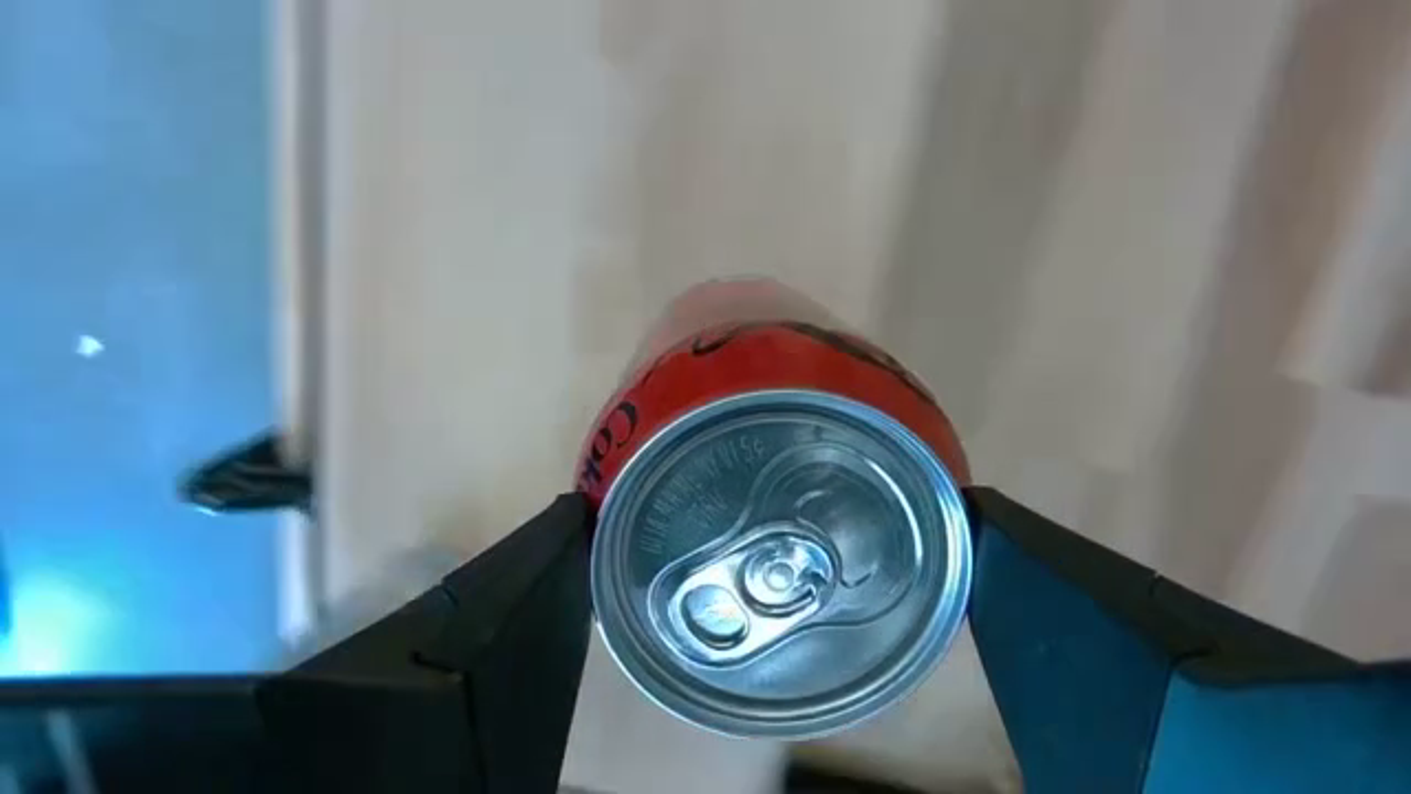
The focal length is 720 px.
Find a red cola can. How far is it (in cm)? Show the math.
Location: (777, 473)
Edges: (597, 417), (951, 637)
Span in the image = √((951 - 597)² + (637 - 417)²) = 417 px
True span ≈ 5.9 cm
Depth = focal length × true span / span in the image = 720 × 5.9 / 417 = 10.2 cm
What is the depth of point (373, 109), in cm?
23.5
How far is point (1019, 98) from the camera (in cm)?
25.2
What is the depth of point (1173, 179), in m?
0.25
